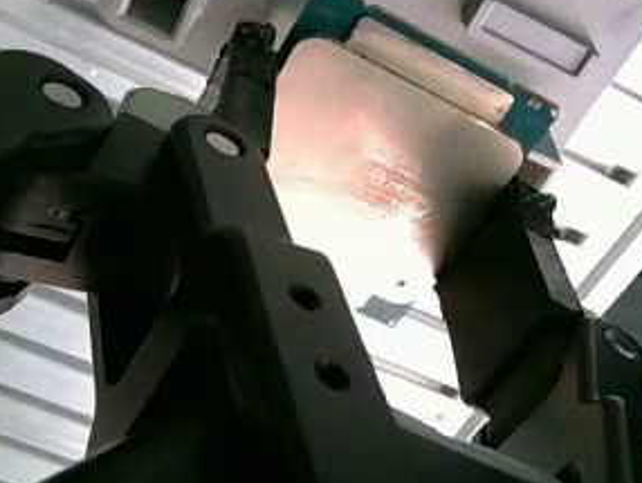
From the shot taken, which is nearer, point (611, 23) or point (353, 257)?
point (353, 257)

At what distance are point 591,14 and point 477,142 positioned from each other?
10.44 inches

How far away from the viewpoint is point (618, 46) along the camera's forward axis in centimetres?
38.7

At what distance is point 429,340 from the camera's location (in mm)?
491

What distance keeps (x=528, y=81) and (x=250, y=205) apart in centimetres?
32.3

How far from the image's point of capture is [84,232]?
0.10 m

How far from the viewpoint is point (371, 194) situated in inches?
5.85

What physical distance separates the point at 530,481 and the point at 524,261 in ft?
0.18

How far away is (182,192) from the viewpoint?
99mm

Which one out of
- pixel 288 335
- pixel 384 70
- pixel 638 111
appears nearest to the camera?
pixel 288 335

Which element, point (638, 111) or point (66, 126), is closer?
point (66, 126)

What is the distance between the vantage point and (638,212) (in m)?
0.44

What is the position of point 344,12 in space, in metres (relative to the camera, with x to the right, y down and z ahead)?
(0.004, -0.035, 0.134)

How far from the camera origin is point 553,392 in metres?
0.12

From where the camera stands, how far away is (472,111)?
14.1cm

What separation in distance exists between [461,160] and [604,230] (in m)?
0.33

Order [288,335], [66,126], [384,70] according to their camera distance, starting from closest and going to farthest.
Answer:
1. [288,335]
2. [66,126]
3. [384,70]

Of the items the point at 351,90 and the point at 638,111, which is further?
the point at 638,111

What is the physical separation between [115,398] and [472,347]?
62 mm

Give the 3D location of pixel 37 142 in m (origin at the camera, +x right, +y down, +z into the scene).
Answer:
(-0.031, -0.011, 0.095)

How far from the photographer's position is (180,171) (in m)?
0.10

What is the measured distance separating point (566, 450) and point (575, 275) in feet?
1.24

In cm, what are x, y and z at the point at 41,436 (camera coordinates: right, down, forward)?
(-16.9, 11.8, 53.9)
